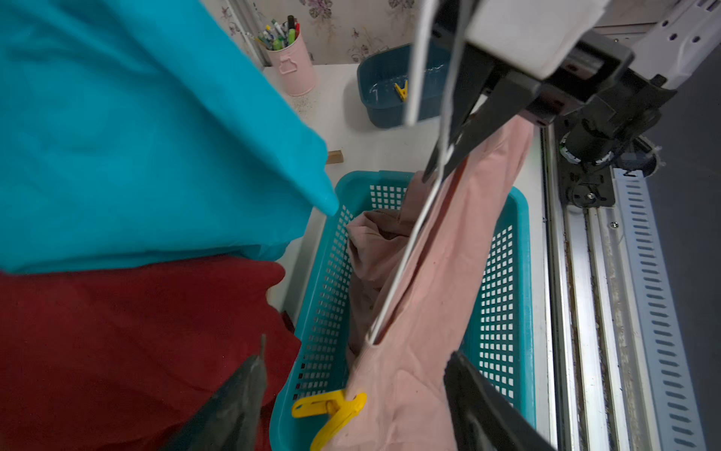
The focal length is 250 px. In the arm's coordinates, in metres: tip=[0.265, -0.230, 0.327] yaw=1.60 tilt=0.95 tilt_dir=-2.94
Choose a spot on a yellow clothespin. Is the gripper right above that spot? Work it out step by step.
Yellow clothespin: pixel (329, 403)
Spot straight below the gripper: (407, 359)
Gap right in the picture ≈ -0.042 m
Gap up in the picture ≈ -0.024 m
Picture right, in the arm's axes = (cos(yaw), sin(yaw)) = (cos(1.60), sin(1.60)) = (-0.029, 1.000)
Picture up, in the arm's axes = (-sin(yaw), cos(yaw)) = (-1.000, -0.029)
Move = gap right × picture right + gap up × picture up = -0.042 × (-0.029, 1.000) + (-0.024) × (-1.000, -0.029) = (0.025, -0.041) m
Goal = tip + move = (0.265, -0.230) + (0.025, -0.041) = (0.290, -0.271) m
Length of the move = √(0.025² + (-0.041)²) = 0.048 m
Lined up (within 0.02 m)? 0.048 ≥ 0.02, so no
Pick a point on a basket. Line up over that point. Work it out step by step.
Basket: pixel (497, 345)
Spot straight below the gripper: (407, 359)
Gap right in the picture ≈ 0.112 m
Gap up in the picture ≈ 0.014 m
Picture right, in the arm's axes = (cos(yaw), sin(yaw)) = (cos(1.60), sin(1.60)) = (-0.029, 1.000)
Picture up, in the arm's axes = (-sin(yaw), cos(yaw)) = (-1.000, -0.029)
Move = gap right × picture right + gap up × picture up = 0.112 × (-0.029, 1.000) + 0.014 × (-1.000, -0.029) = (-0.017, 0.112) m
Goal = tip + move = (0.265, -0.230) + (-0.017, 0.112) = (0.248, -0.118) m
Length of the move = √((-0.017)² + 0.112²) = 0.113 m
Already lined up (within 0.02 m)? 0.113 ≥ 0.02, so no
